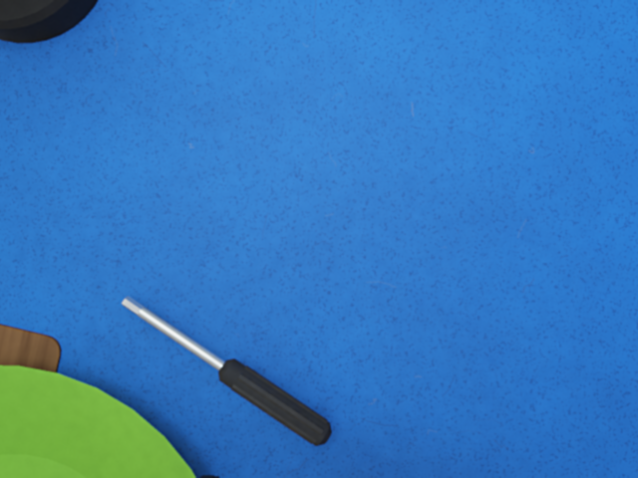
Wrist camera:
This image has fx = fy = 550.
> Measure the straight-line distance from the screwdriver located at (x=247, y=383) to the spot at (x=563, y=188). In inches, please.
About 7.3 in
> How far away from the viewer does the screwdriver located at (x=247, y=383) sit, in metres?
About 0.268 m
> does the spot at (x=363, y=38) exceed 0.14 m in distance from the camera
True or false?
True
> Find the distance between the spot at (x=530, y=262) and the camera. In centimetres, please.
About 28.0 cm
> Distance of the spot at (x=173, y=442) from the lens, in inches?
About 11.1 in
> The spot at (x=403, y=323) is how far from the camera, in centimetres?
About 28.1 cm
